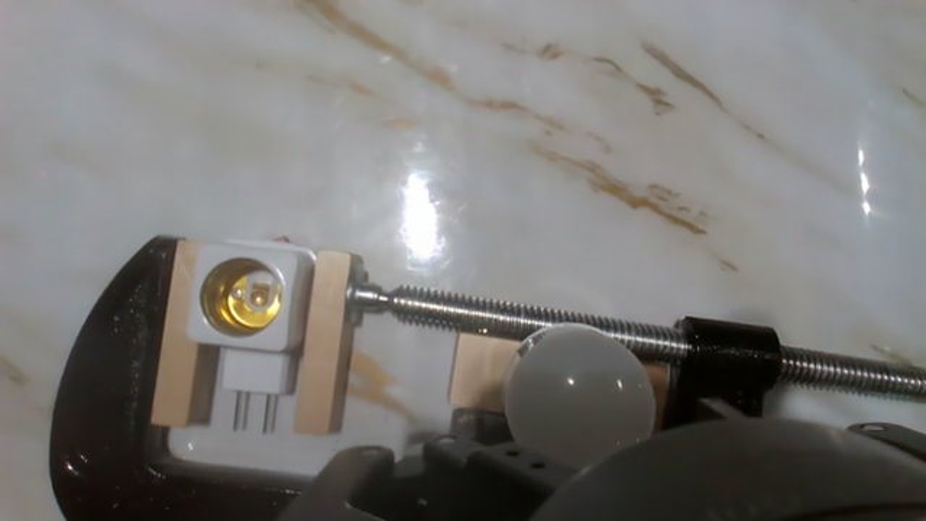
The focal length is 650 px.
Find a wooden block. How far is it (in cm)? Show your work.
Position in the image: (329, 327)
Edges: (316, 434), (340, 252)
Span in pixels = sqrt((340 - 316)**2 + (434 - 252)**2) = 184 px
Physical span ~ 7.5 cm
Depth = focal length * physical span / span in pixels = 650 * 7.5 / 184 = 26.5 cm
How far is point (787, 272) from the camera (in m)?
0.304
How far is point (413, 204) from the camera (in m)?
0.298
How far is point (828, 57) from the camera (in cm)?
31.1
